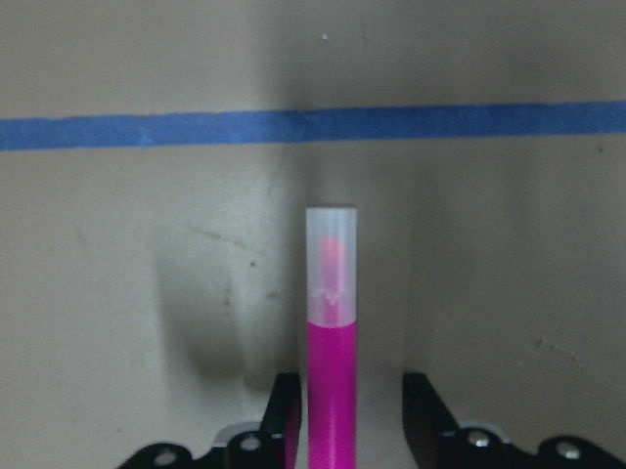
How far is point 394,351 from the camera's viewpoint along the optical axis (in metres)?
0.151

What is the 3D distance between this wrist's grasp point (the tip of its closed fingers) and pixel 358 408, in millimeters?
7

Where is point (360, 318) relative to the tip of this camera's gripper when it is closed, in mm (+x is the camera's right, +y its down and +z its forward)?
(2, -30, -10)

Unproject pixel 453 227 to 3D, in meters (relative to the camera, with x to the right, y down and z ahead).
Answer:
(0.044, -0.002, 0.147)

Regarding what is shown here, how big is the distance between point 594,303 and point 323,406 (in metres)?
0.096

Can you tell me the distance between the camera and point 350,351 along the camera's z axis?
5.39 inches

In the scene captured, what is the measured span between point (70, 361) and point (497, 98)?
16.4 cm

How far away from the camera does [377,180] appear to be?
0.478 feet

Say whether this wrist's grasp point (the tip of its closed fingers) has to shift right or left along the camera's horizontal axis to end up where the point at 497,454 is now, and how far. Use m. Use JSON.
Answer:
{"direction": "right", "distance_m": 0.030}

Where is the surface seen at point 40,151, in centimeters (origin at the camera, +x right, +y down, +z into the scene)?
(-8.8, -2.6, 14.4)

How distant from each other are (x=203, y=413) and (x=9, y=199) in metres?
0.096

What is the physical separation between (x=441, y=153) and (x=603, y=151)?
5.2cm

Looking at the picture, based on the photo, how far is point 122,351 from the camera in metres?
0.151

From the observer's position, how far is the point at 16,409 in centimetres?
15.5

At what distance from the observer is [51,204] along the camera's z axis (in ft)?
0.479

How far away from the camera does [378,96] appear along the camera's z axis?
14.3cm

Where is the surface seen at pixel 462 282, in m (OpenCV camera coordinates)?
(0.048, 0.016, 0.149)

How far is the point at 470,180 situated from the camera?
146mm

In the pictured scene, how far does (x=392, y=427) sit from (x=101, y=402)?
9.9 centimetres

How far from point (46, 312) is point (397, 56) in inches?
5.58

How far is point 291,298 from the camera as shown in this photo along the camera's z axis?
14.9cm
